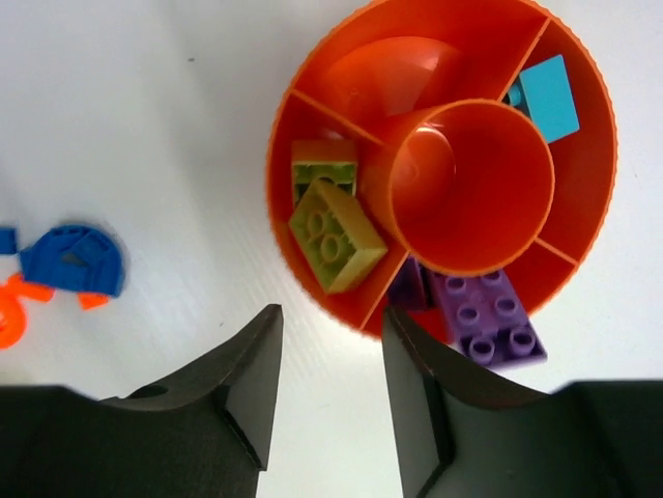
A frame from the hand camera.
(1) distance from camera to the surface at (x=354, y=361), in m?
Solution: about 0.289 m
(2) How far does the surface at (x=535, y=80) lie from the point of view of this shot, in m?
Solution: about 0.163 m
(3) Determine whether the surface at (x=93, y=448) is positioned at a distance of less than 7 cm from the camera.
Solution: yes
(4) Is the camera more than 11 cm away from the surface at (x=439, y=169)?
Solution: yes
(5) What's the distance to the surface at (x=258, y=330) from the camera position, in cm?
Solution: about 11.4 cm
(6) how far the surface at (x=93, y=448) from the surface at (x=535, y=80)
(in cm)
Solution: about 18.4 cm
